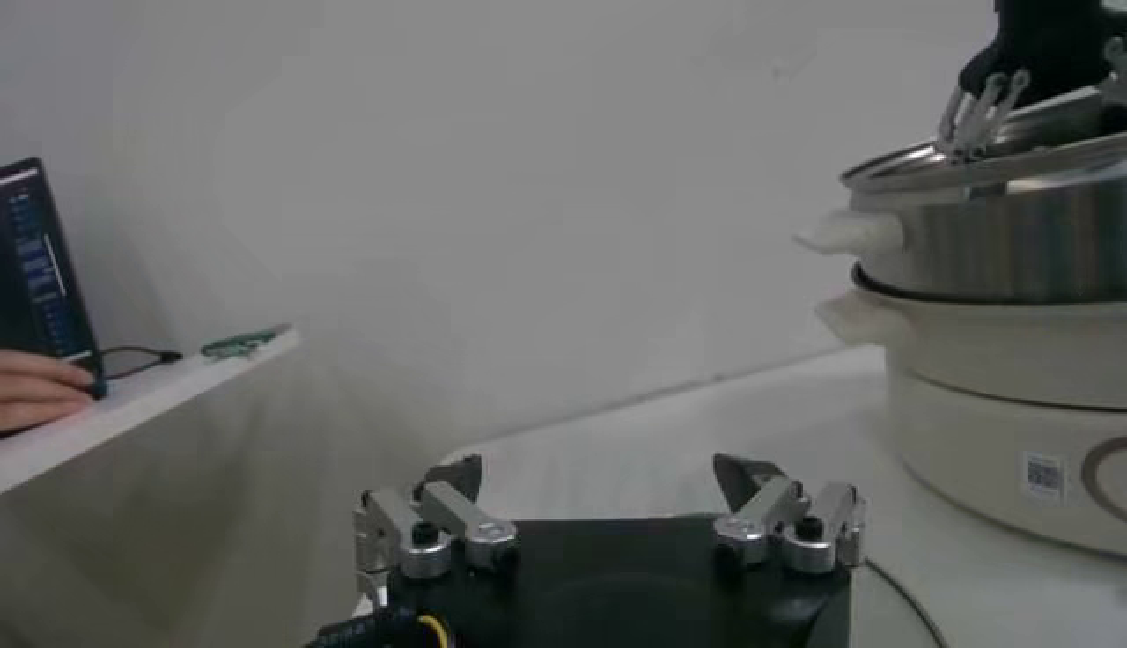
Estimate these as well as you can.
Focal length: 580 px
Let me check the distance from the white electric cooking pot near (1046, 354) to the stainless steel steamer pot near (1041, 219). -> 2.7 inches
